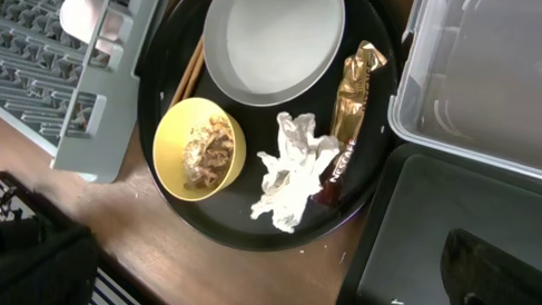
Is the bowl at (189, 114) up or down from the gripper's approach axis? down
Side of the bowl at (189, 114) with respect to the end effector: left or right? left
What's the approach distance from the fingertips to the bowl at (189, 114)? 13.3 inches
